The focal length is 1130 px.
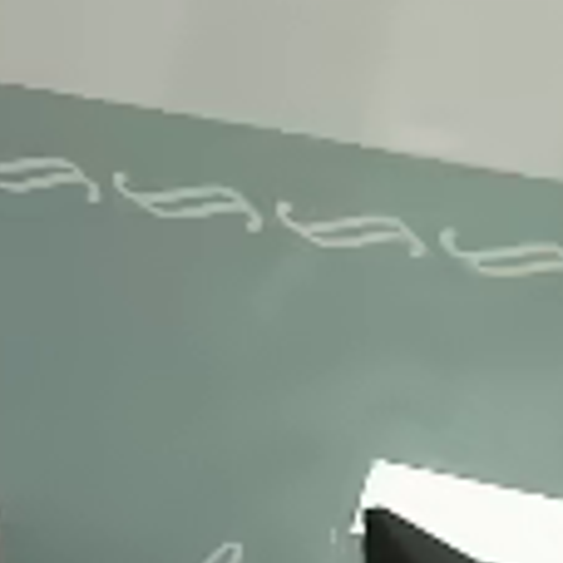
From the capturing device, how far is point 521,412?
264 millimetres

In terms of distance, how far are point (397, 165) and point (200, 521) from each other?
10.5cm

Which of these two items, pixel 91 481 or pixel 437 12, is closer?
pixel 437 12

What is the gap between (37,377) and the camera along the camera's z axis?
26.5 centimetres

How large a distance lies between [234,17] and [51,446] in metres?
0.116

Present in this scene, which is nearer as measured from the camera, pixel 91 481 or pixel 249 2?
pixel 249 2

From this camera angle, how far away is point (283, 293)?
25.2 cm

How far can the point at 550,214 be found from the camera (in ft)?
0.790

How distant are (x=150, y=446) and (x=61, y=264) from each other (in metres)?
0.053

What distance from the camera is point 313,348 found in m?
0.258

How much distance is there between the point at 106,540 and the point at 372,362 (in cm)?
8.6

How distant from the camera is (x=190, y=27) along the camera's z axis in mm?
226

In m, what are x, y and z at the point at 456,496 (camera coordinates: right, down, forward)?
(0.042, 0.052, 0.275)

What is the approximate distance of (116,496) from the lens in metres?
0.281

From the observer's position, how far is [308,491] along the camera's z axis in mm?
277

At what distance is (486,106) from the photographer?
231mm

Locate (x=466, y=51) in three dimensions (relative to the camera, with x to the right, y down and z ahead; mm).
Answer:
(36, -44, 226)

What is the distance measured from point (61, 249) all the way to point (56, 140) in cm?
2.6

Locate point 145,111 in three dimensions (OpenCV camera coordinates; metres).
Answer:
(-0.028, -0.035, 0.234)

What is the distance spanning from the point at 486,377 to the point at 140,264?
0.082 m
